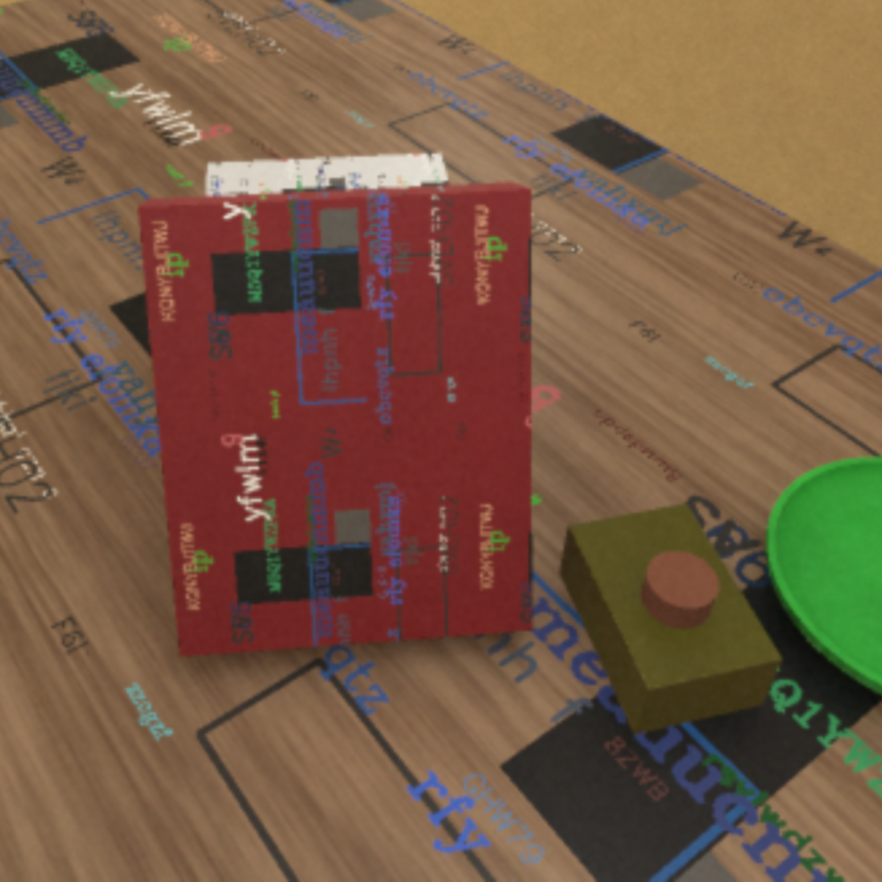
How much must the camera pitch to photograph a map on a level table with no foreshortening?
45 degrees
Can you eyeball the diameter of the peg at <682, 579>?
3 centimetres
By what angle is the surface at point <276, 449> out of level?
63 degrees
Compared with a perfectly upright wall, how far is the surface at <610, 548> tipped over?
90 degrees
